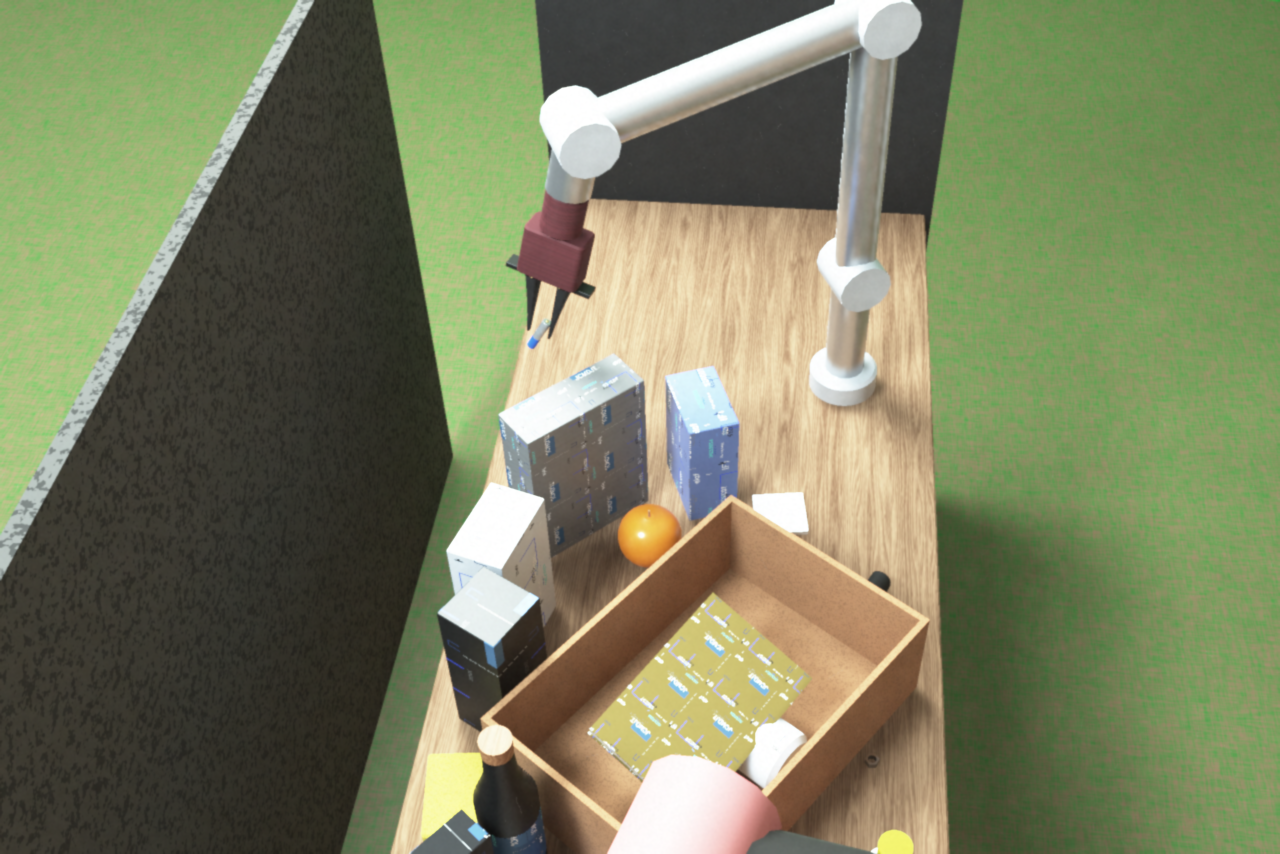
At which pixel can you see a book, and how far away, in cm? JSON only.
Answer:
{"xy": [701, 695], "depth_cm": 142.2}

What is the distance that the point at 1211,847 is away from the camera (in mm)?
2050

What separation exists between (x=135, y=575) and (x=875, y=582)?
78.1 centimetres

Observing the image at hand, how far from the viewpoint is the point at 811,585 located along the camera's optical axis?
154.4 cm

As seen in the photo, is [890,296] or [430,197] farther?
[430,197]

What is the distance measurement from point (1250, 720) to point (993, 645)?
0.397 m

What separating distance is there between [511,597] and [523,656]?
0.216ft

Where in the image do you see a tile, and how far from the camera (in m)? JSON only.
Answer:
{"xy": [783, 510], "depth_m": 1.699}

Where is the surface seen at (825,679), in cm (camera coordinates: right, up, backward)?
(20.0, -27.2, -153.4)

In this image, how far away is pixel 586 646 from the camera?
1458 millimetres

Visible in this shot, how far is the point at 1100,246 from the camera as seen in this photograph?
118.50 inches

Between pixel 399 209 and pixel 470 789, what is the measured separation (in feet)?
3.429

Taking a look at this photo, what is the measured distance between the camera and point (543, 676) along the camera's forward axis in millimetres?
1417

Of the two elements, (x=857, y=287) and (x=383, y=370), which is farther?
(x=383, y=370)

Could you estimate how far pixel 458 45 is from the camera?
364.7 centimetres

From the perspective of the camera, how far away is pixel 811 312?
1.956 metres

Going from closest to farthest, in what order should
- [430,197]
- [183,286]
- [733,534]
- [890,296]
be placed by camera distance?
1. [183,286]
2. [733,534]
3. [890,296]
4. [430,197]

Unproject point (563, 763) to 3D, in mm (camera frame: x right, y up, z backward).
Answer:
(-79, -347, -1470)

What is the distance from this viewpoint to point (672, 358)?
1.899 meters
